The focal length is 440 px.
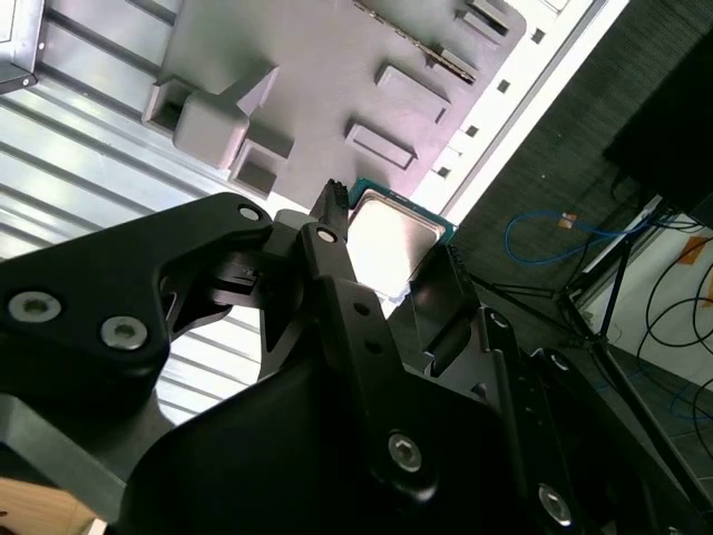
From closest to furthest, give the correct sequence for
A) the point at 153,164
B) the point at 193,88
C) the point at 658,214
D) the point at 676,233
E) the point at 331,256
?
the point at 331,256 → the point at 193,88 → the point at 153,164 → the point at 658,214 → the point at 676,233

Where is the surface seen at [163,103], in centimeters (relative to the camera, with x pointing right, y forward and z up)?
(-13.8, 31.4, 11.6)

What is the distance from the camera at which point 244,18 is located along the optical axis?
30.5 centimetres

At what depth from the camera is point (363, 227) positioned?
144 millimetres

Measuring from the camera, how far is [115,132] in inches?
13.92

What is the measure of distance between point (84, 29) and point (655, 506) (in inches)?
15.98

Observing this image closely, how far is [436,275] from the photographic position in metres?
0.146

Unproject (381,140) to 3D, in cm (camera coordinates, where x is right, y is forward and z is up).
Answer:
(2.0, 34.2, 9.6)

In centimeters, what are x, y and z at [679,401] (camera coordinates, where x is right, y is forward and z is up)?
(126.7, 170.7, -53.6)

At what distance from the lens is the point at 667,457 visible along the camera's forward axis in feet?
2.976

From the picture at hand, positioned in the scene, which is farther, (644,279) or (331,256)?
(644,279)

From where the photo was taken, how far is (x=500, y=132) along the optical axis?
1.178 feet

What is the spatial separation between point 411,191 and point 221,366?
290 millimetres

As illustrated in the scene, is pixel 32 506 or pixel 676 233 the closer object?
pixel 32 506

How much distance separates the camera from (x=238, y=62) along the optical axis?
321 millimetres

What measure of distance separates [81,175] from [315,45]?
0.750 ft

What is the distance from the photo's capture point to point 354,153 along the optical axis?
357mm

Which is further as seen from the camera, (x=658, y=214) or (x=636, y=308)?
(x=636, y=308)

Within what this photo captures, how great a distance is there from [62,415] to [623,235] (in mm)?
1239

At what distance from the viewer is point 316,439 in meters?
0.067

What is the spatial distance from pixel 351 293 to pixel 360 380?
23 mm

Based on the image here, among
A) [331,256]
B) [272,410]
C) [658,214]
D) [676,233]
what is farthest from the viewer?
[676,233]

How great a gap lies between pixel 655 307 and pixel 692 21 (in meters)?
0.782
